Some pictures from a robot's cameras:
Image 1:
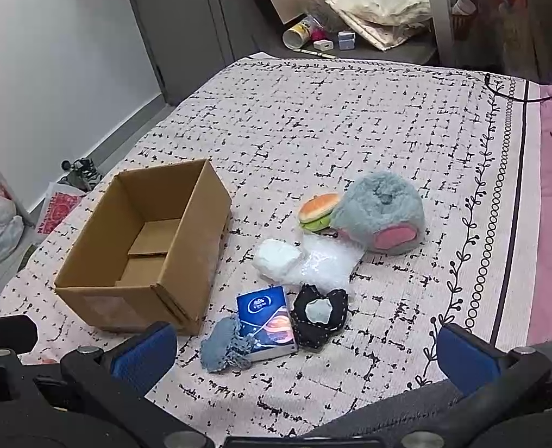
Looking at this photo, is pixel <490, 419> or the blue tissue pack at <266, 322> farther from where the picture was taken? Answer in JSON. {"answer": "blue tissue pack at <266, 322>"}
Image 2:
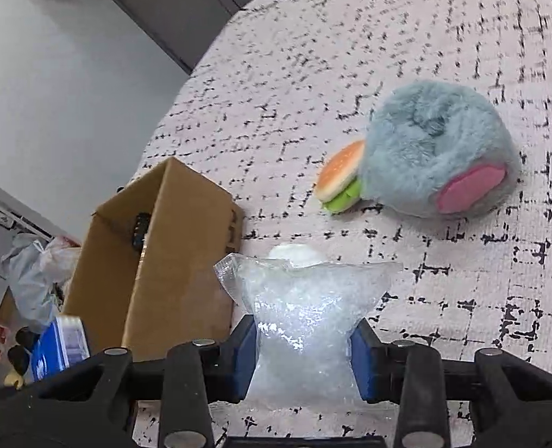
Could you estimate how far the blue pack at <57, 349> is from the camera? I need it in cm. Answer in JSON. {"answer_cm": 16.1}
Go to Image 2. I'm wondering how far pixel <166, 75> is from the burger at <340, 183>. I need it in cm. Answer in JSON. {"answer_cm": 165.5}
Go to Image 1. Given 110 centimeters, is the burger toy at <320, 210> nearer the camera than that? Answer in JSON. {"answer": true}
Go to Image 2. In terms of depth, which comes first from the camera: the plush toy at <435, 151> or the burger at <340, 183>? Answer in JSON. {"answer": "plush toy"}
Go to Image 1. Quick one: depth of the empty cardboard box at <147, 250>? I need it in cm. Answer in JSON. {"answer_cm": 54.3}
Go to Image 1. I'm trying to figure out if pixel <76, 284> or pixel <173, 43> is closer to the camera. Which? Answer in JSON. {"answer": "pixel <76, 284>"}
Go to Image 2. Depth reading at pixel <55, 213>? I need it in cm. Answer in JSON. {"answer_cm": 137.1}
